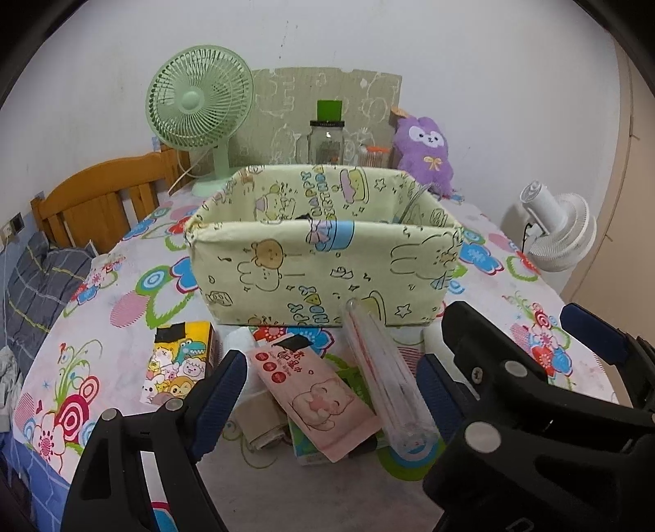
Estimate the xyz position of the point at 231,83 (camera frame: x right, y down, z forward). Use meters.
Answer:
(-0.167, -0.342, 0.298)

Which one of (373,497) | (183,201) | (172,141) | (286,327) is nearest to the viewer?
(373,497)

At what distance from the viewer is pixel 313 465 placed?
0.126 metres

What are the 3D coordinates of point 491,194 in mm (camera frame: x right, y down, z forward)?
(521, -296, 652)

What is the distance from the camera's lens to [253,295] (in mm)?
178

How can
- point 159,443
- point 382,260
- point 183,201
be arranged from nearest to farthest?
point 159,443
point 382,260
point 183,201

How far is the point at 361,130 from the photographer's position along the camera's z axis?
54.9cm

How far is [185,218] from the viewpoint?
381 mm

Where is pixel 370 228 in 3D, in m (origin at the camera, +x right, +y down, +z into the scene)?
(0.024, -0.034, 0.148)

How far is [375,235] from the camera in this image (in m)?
0.150

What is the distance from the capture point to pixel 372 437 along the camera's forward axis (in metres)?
0.121

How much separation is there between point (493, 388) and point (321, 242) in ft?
0.408

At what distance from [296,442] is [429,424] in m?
0.071

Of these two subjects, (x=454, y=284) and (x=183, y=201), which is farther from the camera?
(x=183, y=201)

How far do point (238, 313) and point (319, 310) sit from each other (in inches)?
2.56

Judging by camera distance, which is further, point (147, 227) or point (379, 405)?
point (147, 227)

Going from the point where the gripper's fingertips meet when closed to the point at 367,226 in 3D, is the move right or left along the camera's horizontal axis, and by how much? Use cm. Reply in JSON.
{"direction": "right", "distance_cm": 2.3}

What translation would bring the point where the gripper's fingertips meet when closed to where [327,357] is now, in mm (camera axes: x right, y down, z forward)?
(-2, 20, 58)

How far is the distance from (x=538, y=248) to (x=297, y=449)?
0.816 m

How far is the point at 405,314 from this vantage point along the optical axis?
7.90 inches

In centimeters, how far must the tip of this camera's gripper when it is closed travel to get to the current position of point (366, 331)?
3.3

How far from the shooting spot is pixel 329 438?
0.115m

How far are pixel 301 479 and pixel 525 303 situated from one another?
0.300 m

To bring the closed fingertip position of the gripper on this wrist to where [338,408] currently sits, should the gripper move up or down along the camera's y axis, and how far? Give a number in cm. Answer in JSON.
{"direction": "down", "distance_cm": 3.3}

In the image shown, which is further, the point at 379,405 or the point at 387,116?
the point at 387,116

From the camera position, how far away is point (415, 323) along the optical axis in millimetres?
210

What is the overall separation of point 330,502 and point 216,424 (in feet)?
0.307
